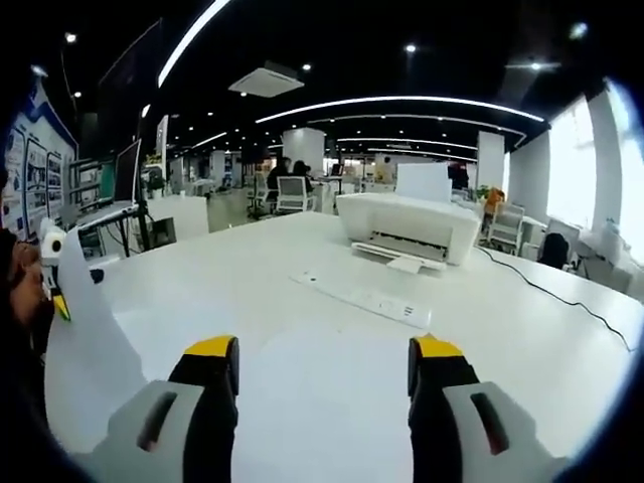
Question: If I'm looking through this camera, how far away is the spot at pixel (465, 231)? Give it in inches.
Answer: About 17.5 in.

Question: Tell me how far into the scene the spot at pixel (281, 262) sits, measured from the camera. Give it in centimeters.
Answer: 51.5 cm from the camera.

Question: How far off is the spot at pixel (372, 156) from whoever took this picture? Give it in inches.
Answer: Around 200.2 in.

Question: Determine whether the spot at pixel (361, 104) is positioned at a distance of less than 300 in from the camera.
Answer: Yes.

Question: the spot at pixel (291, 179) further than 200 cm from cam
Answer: Yes.

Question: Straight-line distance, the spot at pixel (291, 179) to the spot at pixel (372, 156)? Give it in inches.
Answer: Somewhere around 119.7 in.

